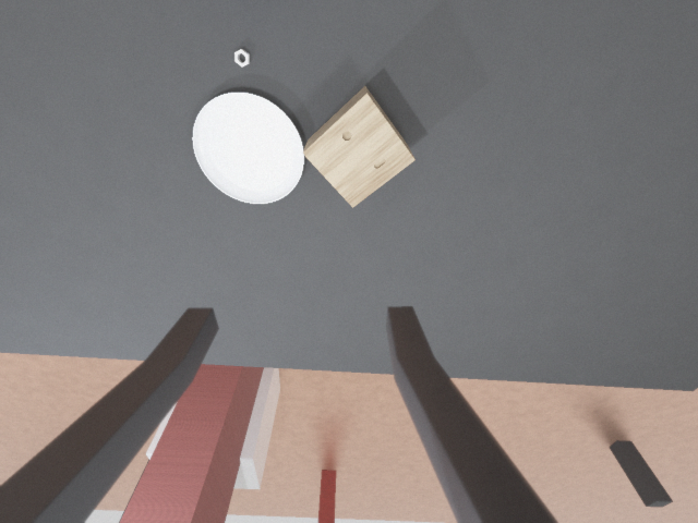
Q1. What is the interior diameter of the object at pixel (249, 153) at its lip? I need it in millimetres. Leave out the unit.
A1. 154

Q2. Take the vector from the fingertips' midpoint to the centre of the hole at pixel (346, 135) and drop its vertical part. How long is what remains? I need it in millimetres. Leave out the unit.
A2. 27

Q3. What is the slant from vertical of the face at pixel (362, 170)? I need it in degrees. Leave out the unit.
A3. 90

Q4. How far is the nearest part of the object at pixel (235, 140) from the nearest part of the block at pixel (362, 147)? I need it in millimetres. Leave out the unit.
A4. 8

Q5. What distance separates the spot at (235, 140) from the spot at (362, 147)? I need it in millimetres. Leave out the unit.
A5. 192

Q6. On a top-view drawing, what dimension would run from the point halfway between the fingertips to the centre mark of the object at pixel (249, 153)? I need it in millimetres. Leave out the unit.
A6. 146

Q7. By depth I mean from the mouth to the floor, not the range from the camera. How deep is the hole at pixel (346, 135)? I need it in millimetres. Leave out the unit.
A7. 5

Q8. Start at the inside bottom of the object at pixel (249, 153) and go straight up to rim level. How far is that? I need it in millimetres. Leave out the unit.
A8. 11

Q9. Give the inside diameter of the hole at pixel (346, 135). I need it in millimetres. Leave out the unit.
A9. 12

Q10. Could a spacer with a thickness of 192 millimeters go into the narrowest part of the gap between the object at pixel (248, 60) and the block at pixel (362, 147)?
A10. No.

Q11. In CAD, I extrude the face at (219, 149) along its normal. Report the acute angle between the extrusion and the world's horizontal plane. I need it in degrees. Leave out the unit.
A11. 90

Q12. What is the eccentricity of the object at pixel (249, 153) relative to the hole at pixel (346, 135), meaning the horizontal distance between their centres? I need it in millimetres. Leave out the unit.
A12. 146

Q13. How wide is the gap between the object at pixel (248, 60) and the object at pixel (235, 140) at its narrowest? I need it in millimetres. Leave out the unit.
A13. 29

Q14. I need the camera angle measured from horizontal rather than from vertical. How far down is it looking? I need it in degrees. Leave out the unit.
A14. 54

